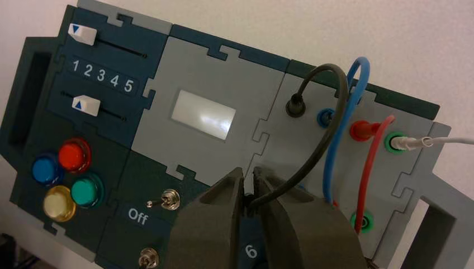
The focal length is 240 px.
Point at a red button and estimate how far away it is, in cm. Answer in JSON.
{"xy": [74, 151], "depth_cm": 20.2}
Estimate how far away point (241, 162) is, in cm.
17.6
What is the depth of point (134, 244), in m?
0.198
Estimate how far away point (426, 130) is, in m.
0.148
